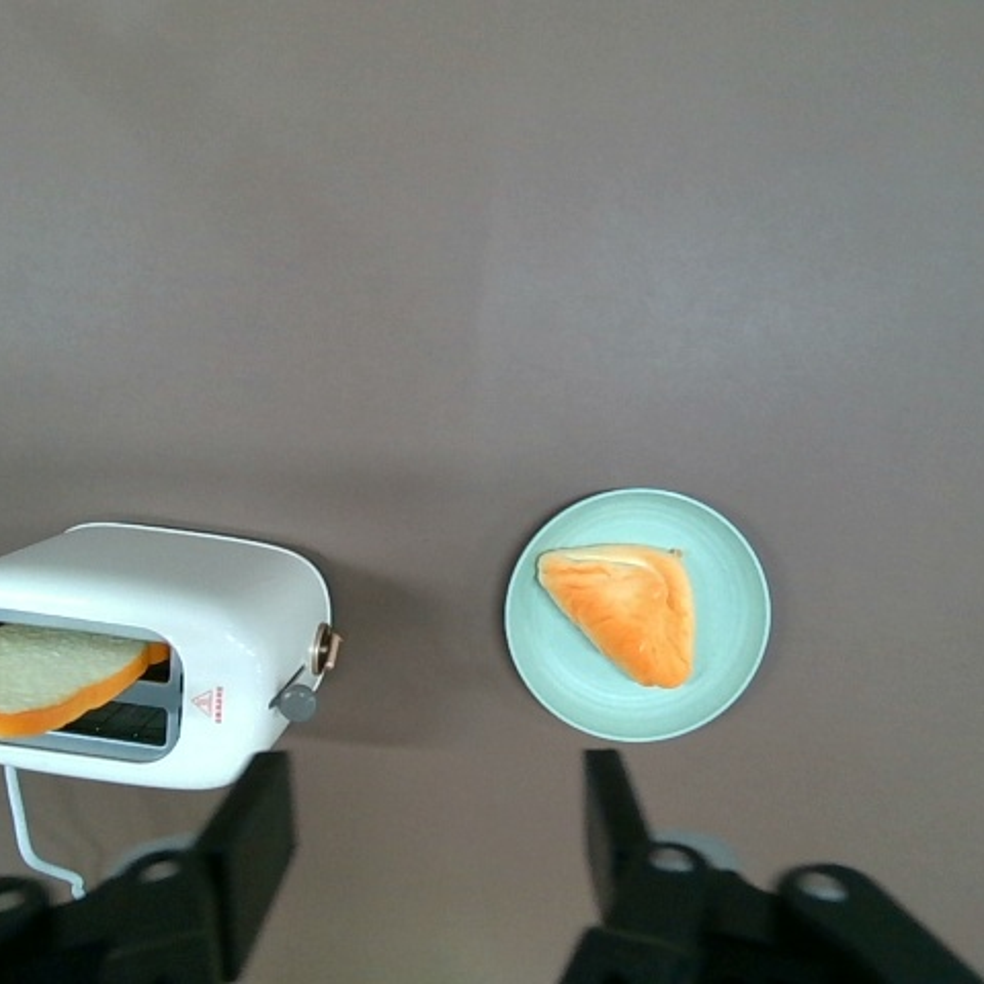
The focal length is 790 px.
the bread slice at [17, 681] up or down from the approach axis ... down
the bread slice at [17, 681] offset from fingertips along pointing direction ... 269mm
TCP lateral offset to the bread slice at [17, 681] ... left: 255mm
